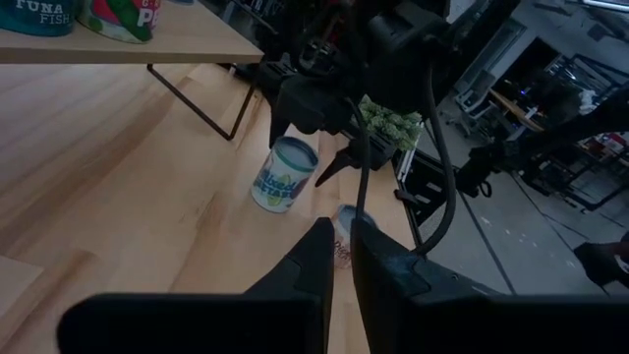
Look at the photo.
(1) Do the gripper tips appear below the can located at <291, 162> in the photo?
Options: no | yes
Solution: yes
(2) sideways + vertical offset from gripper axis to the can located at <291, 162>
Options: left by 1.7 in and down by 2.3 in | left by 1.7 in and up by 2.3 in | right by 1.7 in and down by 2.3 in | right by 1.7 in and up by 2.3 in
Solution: left by 1.7 in and down by 2.3 in
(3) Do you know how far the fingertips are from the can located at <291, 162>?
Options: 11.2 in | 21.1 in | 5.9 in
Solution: 11.2 in
